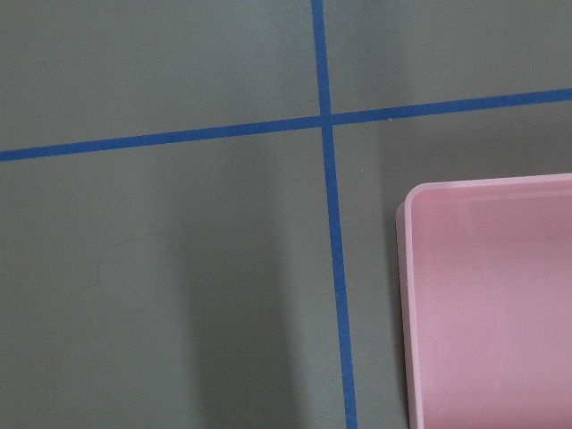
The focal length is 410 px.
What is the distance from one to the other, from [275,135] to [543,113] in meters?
0.233

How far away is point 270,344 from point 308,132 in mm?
197

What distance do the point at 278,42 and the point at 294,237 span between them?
0.180 m

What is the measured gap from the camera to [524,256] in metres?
0.353

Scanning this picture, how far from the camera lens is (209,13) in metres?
0.386

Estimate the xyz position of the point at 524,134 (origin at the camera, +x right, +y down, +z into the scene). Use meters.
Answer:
(0.205, -0.068, 0.357)

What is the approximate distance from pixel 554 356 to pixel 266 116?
0.325 metres

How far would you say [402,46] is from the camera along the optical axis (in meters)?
0.368

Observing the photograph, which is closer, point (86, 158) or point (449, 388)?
point (449, 388)

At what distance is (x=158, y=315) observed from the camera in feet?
1.282

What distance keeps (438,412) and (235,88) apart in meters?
0.341

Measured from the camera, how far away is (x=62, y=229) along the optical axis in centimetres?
40.1

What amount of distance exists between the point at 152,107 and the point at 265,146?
0.379 ft

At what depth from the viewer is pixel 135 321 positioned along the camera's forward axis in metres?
0.393

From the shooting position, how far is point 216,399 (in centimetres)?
38.4

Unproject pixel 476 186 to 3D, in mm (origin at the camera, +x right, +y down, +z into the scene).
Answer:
(122, -17, 266)

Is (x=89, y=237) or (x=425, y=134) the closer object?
(x=425, y=134)

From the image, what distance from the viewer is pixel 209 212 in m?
0.386

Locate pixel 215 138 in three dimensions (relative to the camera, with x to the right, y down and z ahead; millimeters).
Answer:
(-66, -69, 386)

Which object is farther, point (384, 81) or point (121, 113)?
point (121, 113)

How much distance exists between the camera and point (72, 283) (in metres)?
0.400
